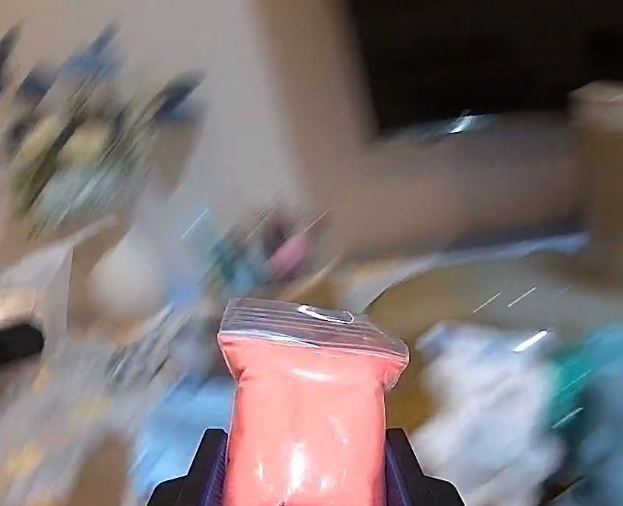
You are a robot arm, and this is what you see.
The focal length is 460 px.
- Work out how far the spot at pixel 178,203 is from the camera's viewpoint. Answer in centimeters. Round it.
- 57cm.
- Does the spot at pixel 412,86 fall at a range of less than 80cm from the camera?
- Yes.
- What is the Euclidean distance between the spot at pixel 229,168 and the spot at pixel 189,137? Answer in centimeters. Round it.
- 6cm.
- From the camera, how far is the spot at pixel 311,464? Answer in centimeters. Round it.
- 10cm.
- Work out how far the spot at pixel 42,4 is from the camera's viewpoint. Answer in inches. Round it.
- 17in.
